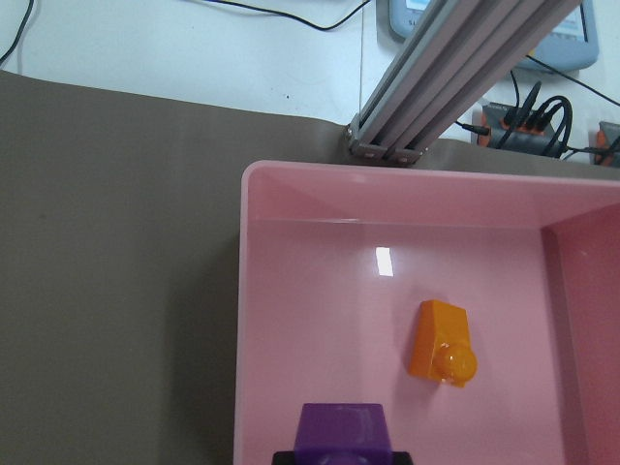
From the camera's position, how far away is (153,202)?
372 millimetres

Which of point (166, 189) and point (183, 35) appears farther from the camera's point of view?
point (183, 35)

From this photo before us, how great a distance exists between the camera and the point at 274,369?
1.175 feet

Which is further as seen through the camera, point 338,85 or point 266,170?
point 338,85

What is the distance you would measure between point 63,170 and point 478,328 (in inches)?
14.82

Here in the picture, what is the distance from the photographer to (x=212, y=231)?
376mm

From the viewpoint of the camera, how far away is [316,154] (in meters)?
0.410

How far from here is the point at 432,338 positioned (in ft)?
1.169

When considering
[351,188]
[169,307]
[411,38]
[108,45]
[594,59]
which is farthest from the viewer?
[594,59]

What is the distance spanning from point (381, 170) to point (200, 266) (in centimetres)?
16.6

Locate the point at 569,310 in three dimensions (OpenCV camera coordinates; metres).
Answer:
(0.244, 0.071, 0.424)

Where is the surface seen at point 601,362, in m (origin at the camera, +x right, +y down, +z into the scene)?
(0.253, 0.111, 0.390)

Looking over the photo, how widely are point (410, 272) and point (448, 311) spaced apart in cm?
4.8

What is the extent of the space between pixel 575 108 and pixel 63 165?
638mm

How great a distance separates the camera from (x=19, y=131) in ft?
1.195

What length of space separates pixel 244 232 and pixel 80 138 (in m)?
0.193

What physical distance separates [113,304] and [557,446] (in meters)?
0.392

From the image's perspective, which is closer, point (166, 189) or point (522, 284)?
point (166, 189)

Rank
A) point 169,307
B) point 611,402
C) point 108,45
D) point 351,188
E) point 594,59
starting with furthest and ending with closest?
1. point 594,59
2. point 108,45
3. point 611,402
4. point 169,307
5. point 351,188

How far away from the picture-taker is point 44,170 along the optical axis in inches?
14.20

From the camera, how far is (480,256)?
419 mm

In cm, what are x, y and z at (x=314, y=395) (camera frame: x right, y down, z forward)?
(0.3, 12.8, 35.9)

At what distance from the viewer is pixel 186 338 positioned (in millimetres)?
352
